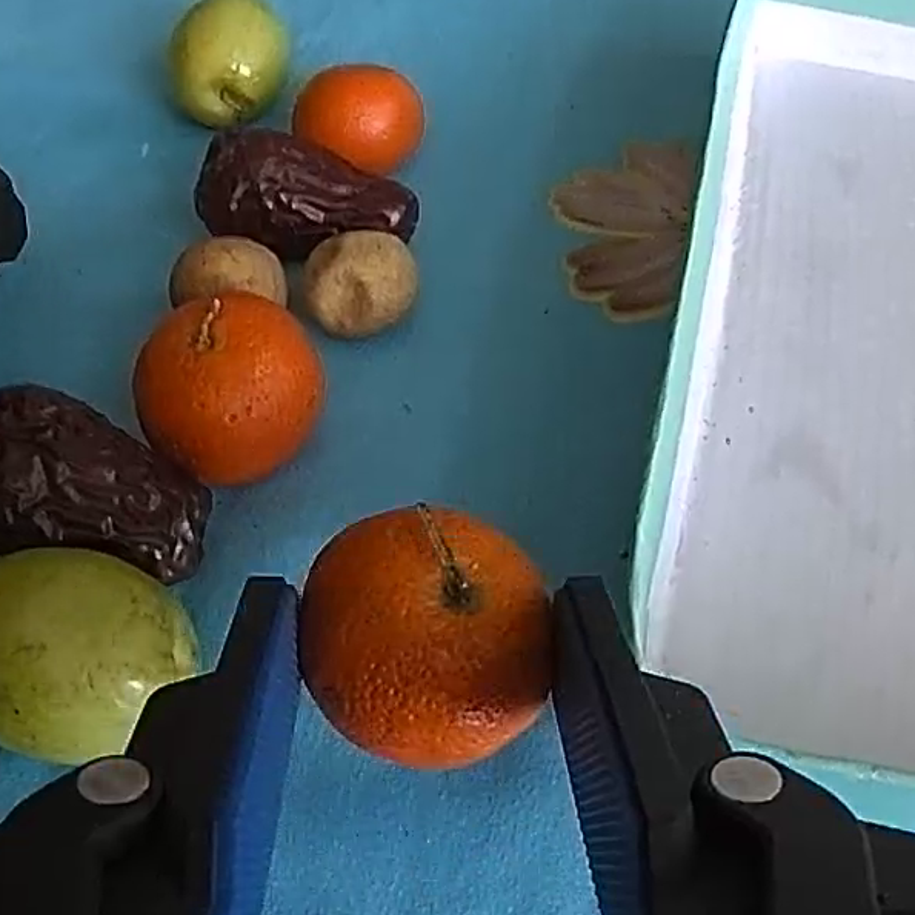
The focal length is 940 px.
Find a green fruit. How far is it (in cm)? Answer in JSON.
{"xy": [60, 668], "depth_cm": 13.6}
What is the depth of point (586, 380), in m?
0.20
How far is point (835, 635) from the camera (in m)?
0.15
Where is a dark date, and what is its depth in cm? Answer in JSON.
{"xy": [68, 483], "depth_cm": 16.7}
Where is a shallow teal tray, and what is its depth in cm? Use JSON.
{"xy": [668, 414], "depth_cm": 15.4}
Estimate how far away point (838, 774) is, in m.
0.11
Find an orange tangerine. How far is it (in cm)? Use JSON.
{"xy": [429, 637], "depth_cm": 11.4}
